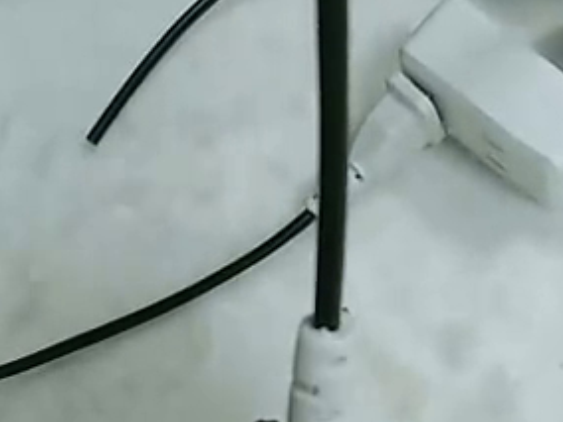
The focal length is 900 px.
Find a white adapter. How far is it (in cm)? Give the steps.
Position in the image: (508, 105)
Edge pixels: (473, 151), (548, 62)
Apparent size = sqrt((548 - 473)**2 + (151 - 62)**2) = 116 px
Actual size ~ 2.7 cm
Depth = focal length * actual size / apparent size = 900 * 2.7 / 116 = 20.9 cm
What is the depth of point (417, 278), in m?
0.220
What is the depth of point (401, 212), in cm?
22.7
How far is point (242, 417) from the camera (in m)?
0.216
